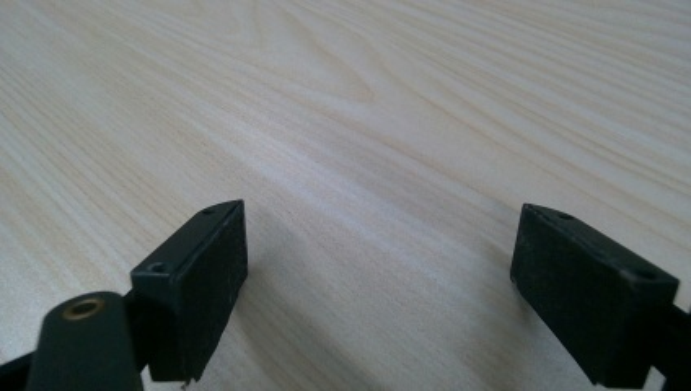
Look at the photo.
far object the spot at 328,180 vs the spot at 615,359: The spot at 328,180.
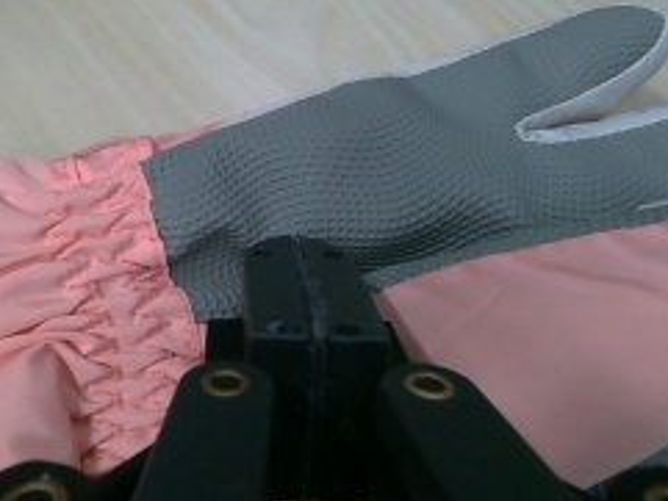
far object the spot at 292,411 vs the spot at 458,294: The spot at 458,294.
